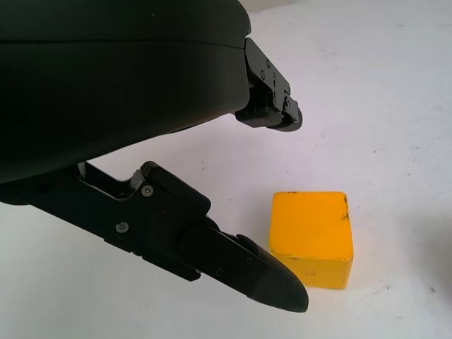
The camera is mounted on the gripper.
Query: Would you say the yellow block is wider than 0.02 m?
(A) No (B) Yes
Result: (B)
